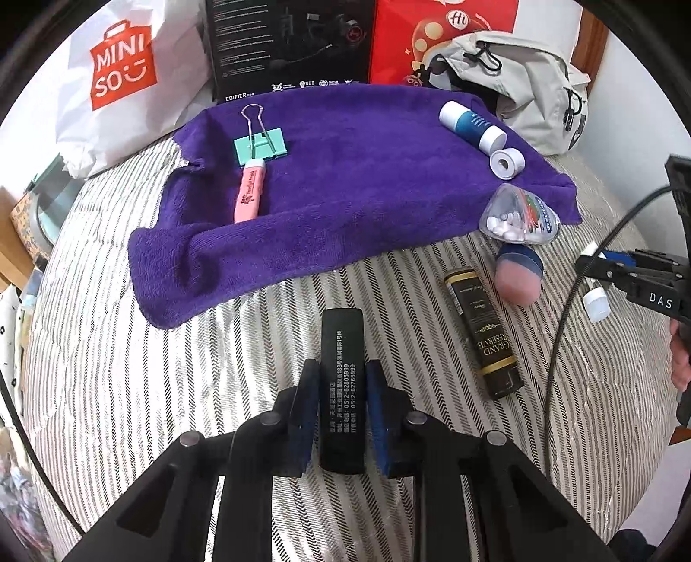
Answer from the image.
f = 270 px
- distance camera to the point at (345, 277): 153mm.
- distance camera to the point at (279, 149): 195mm.
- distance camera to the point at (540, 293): 154mm.
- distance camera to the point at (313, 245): 137mm.
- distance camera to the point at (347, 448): 103mm.
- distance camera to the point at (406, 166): 201mm.
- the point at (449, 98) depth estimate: 248mm.
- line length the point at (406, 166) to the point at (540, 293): 149mm.
